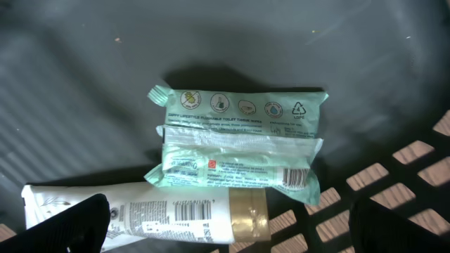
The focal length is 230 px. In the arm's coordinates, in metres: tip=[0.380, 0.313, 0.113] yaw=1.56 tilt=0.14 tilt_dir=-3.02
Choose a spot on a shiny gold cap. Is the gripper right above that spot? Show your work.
Shiny gold cap: at (247, 199)
Where the gripper would land: (226, 150)
Gap right in the image ≈ 0.014 m
Gap up in the image ≈ -0.033 m
Image right, in the arm's axes = (cos(yaw), sin(yaw)) = (cos(1.56), sin(1.56)) = (0.011, 1.000)
Image up, in the arm's axes = (-sin(yaw), cos(yaw)) = (-1.000, 0.011)
Move = gap right * image right + gap up * image up = 0.014 * (0.011, 1.000) + (-0.033) * (-1.000, 0.011) = (0.033, 0.014) m
Goal = tip + move = (0.380, 0.313) + (0.033, 0.014) = (0.413, 0.327) m
Distance to move = sqrt(0.033^2 + 0.014^2) = 0.036 m
Lined up (within 0.02 m)? 0.036 >= 0.02, so no
